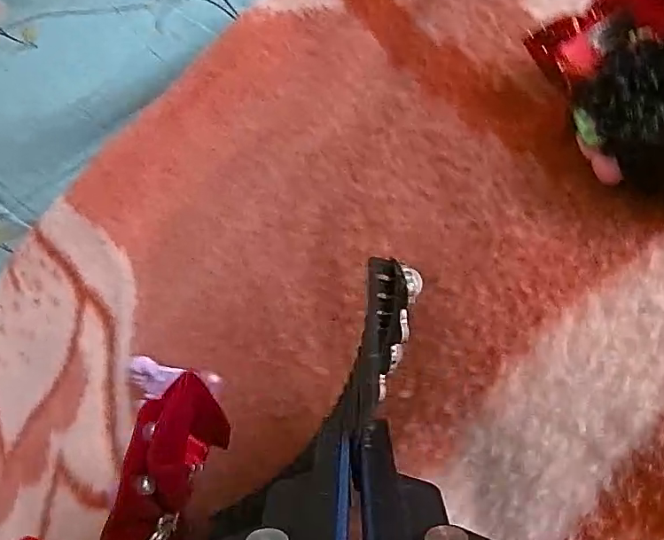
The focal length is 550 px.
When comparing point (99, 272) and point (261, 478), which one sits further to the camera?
point (99, 272)

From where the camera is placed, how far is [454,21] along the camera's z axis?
9.13 inches

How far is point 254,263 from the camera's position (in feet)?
0.859

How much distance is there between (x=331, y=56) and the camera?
31.2 centimetres

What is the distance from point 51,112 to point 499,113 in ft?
1.258

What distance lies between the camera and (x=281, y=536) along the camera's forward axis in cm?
7.9

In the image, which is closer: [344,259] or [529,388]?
[529,388]

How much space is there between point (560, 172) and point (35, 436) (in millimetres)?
429

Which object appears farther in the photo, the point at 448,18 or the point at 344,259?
the point at 448,18

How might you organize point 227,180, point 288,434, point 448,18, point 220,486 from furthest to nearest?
point 227,180, point 448,18, point 220,486, point 288,434

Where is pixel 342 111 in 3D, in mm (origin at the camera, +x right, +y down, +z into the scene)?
(5, -80, 268)

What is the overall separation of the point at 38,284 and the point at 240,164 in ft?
0.801

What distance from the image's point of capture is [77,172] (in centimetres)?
44.7

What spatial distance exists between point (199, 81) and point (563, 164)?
0.944ft

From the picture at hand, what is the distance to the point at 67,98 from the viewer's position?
1.329ft

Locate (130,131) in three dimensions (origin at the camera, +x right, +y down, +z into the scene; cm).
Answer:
(-15.2, -10.5, 38.5)

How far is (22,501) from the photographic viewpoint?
0.365 meters

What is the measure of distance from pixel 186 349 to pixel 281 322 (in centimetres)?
8.7

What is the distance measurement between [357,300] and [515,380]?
0.247 ft

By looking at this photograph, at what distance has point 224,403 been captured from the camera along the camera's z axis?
241 millimetres

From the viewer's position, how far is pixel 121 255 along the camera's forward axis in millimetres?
390

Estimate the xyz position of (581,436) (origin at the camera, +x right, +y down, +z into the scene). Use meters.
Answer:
(0.056, 0.037, 0.110)

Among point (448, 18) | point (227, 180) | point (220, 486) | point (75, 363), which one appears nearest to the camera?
point (220, 486)
